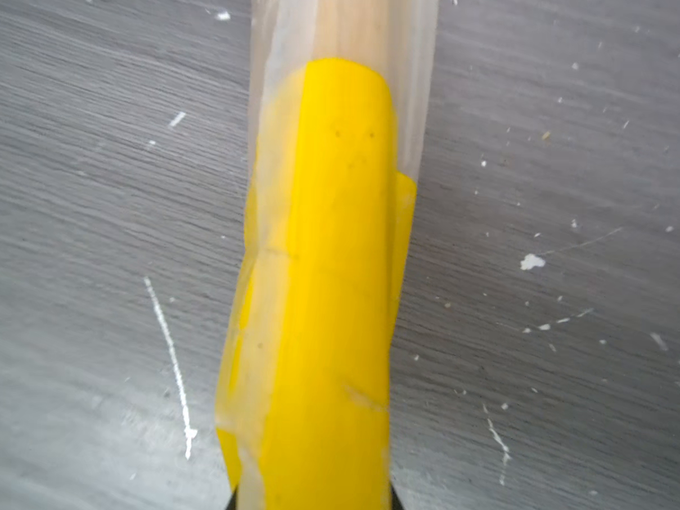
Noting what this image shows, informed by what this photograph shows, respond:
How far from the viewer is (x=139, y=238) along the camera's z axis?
176mm

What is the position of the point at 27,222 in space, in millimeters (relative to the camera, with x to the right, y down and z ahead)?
(-152, -15, 173)

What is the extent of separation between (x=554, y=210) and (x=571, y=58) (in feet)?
0.24

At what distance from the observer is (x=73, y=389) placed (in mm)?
164

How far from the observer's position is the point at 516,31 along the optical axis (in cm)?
19.9

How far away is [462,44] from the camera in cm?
19.6

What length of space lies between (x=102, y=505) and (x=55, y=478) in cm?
2.4

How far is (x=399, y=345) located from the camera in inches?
6.88

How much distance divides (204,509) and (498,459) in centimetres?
13.1

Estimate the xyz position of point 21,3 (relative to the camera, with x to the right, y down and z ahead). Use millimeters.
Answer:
(-168, -125, 188)

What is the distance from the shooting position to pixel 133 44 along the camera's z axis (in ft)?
0.62

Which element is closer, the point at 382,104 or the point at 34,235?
the point at 382,104

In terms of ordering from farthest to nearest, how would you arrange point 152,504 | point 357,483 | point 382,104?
point 152,504, point 382,104, point 357,483

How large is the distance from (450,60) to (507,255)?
0.10 meters

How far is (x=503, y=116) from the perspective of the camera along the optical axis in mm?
192

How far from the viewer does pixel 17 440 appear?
6.30 inches

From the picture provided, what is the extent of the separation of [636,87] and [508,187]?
0.08 m

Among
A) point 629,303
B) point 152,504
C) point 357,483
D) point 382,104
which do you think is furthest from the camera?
point 629,303

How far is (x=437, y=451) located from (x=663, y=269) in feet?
0.43

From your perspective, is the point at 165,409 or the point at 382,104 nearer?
the point at 382,104

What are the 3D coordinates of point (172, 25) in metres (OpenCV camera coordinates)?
(-0.087, -0.112, 0.191)

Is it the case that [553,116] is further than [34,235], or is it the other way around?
[553,116]

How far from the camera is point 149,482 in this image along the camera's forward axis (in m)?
0.16
